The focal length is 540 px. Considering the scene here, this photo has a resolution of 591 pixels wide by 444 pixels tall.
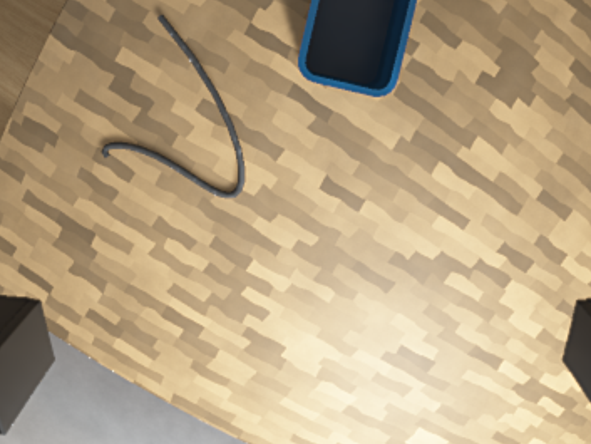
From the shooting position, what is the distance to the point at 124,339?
20.64 inches

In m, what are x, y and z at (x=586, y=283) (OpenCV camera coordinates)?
(0.298, 0.067, 0.497)

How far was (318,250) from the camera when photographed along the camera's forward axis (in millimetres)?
490

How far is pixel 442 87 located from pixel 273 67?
0.479 feet

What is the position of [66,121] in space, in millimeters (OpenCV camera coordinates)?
(-210, -89, 457)

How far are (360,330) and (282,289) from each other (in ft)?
0.288

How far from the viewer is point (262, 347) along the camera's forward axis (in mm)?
522

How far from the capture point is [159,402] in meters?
0.669

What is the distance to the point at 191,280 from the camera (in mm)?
502

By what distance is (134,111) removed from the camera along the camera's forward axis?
45.4 cm

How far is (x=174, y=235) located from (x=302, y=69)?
0.681 feet

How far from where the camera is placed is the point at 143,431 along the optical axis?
1.988 feet

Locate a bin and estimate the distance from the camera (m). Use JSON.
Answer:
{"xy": [360, 14], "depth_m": 0.422}

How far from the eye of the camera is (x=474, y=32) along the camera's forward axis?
1.400 ft
